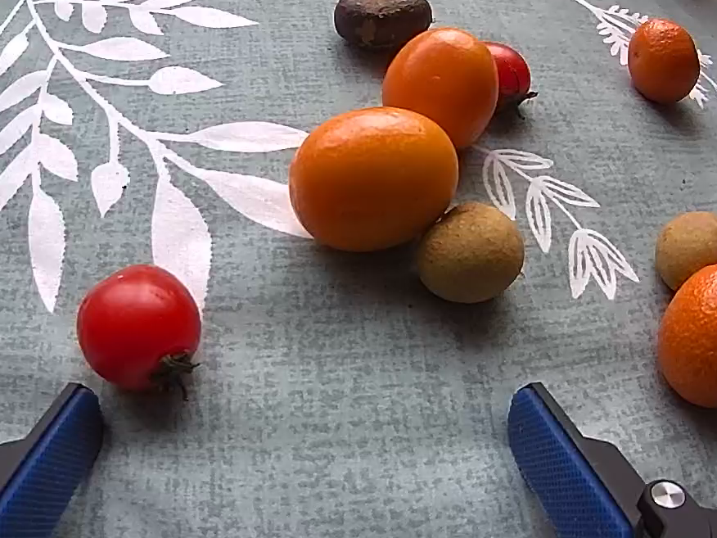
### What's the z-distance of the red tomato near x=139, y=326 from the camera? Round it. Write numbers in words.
Ten centimetres.

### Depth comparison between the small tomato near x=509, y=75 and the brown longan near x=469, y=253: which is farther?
The small tomato.

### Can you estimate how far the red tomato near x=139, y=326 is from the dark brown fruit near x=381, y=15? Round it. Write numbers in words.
Fifteen centimetres.

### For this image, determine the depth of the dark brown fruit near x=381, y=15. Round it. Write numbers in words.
Eighteen centimetres.

